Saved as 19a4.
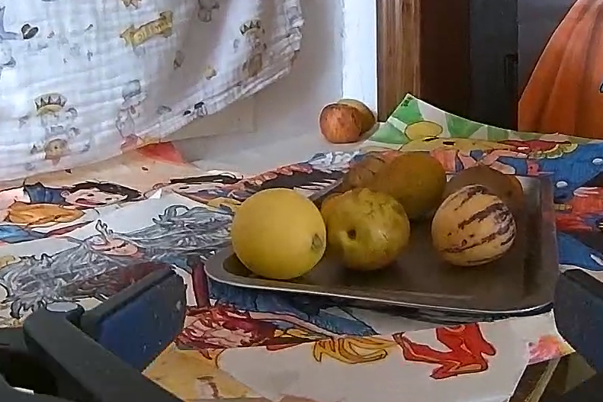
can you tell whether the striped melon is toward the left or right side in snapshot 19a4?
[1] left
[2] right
2

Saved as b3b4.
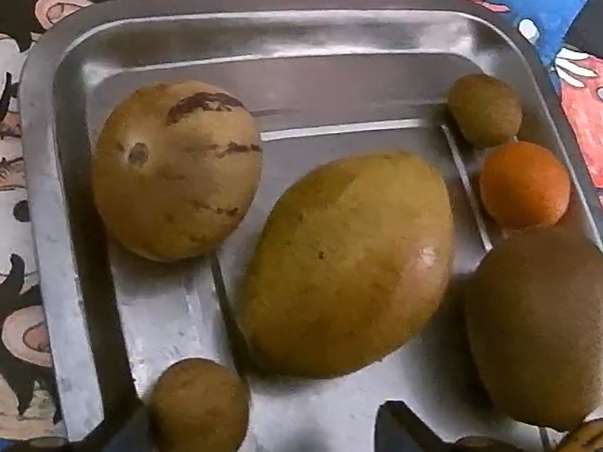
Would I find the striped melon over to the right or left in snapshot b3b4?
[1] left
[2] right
1

